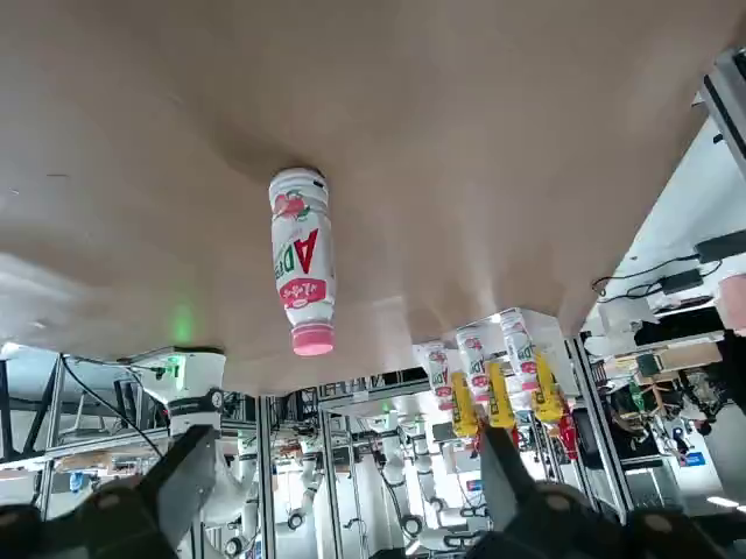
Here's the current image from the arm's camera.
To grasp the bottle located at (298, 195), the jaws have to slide left.
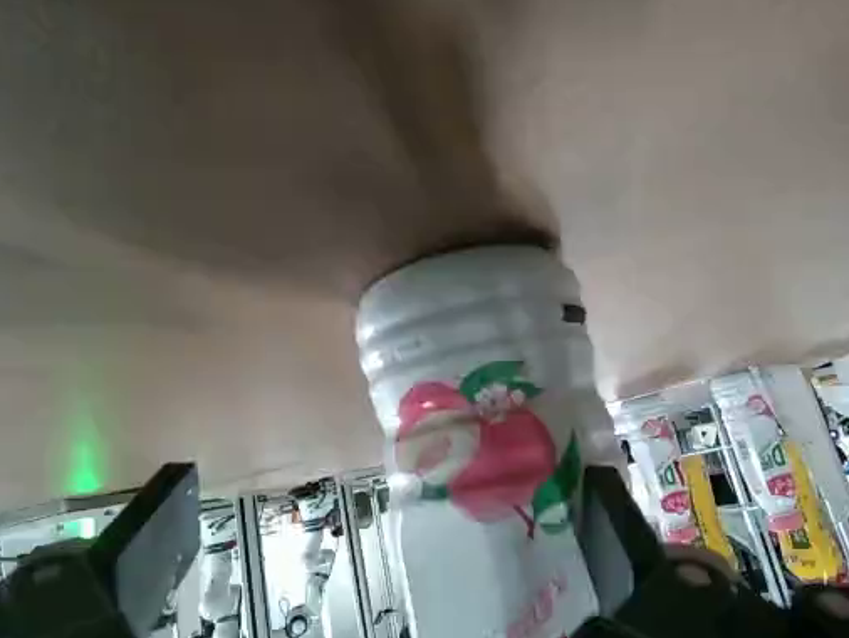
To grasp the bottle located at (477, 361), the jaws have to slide right.
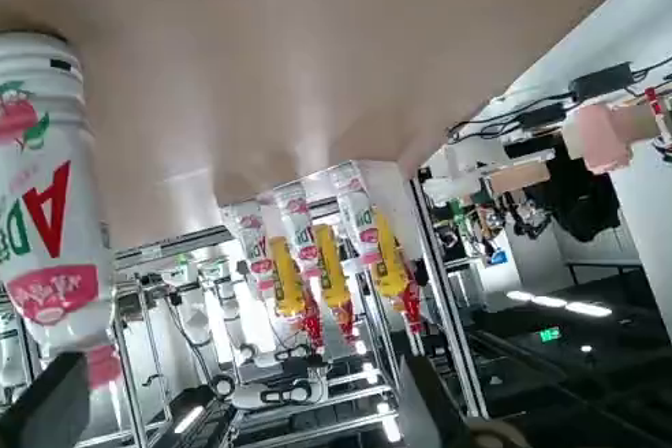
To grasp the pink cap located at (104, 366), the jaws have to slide left.
